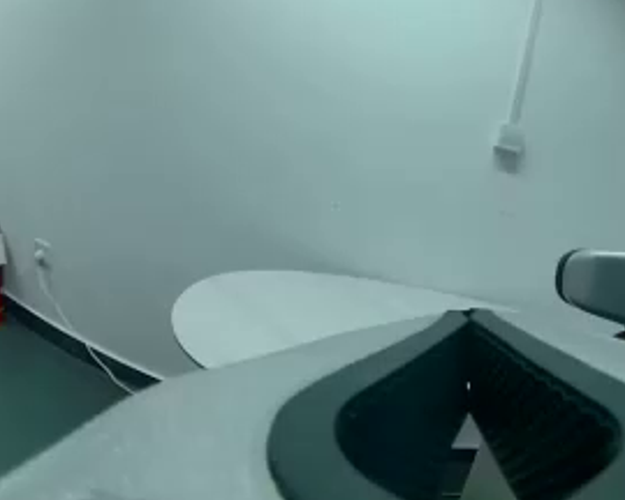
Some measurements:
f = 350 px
[INFO] depth reading for the surface at (x=225, y=142): 121.6 centimeters
[INFO] the surface at (x=510, y=109) depth estimate: 95.6 centimeters
[INFO] depth reading for the surface at (x=621, y=193): 93.0 centimeters
[INFO] depth at the surface at (x=290, y=251): 125.9 centimeters
[INFO] the surface at (x=593, y=218) distance from lens: 98.5 centimeters
[INFO] depth at the surface at (x=214, y=72): 116.7 centimeters
[INFO] the surface at (x=579, y=21) depth estimate: 79.2 centimeters
